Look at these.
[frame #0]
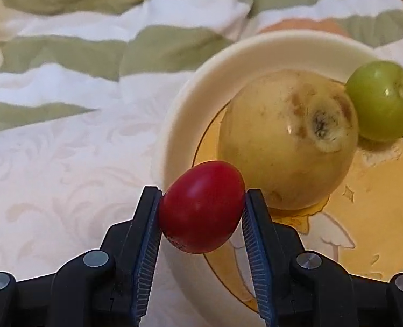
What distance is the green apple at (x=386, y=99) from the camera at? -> 16.5 centimeters, roughly.
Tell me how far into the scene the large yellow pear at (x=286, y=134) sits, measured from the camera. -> That's 13.6 centimeters.
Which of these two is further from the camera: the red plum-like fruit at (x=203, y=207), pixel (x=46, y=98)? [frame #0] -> Pixel (x=46, y=98) lies farther out.
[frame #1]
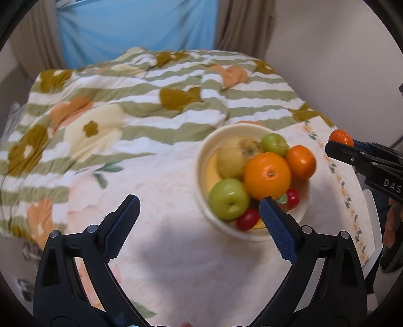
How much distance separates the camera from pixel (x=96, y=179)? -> Around 22.7 centimeters.
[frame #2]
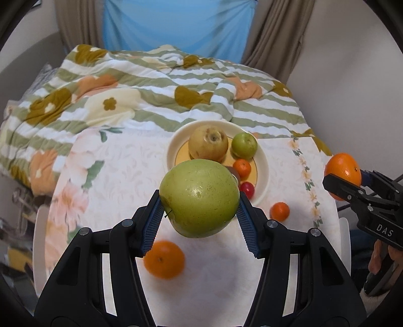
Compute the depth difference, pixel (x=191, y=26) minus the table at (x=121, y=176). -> 73.7 centimeters more distance.
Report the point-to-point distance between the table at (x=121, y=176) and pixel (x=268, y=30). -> approx 136.2 centimeters
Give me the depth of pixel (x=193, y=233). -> The camera is 8.5 centimeters from pixel (x=193, y=233).
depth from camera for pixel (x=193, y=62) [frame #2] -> Maybe 93.0 centimeters.
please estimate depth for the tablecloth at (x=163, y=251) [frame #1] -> I'd estimate 17.9 centimeters.
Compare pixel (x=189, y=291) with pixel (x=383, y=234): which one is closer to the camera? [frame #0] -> pixel (x=189, y=291)
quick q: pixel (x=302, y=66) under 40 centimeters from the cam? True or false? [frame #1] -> false
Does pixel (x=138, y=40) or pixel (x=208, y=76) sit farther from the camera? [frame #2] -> Pixel (x=138, y=40) is farther.
